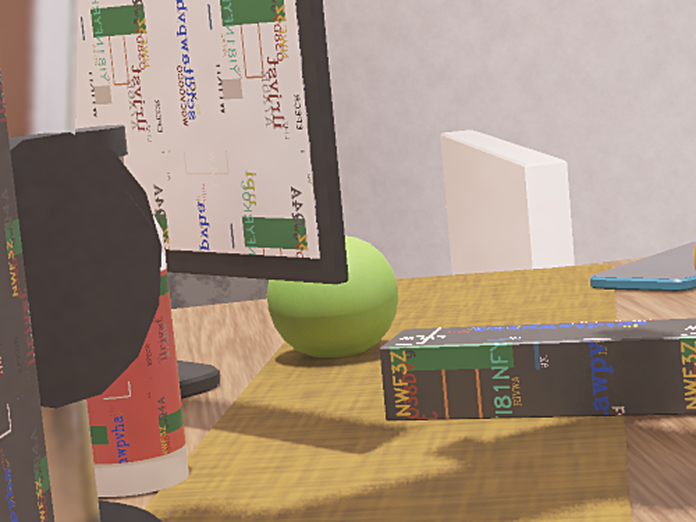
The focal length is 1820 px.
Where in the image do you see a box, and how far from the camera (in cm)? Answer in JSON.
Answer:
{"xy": [581, 369], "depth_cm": 87.0}

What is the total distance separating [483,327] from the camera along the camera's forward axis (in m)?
0.92

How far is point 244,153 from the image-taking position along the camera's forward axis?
85.5 centimetres

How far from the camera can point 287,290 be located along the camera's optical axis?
1048 millimetres

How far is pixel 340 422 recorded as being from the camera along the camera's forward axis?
0.91 m

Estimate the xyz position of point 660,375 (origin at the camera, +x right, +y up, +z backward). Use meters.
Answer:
(0.147, -0.054, -0.860)

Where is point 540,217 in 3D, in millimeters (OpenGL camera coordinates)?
(305, 68, -2889)

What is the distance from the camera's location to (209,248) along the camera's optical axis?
0.89m

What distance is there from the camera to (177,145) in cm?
89.1

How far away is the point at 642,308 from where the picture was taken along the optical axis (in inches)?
45.31

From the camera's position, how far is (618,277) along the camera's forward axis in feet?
4.00
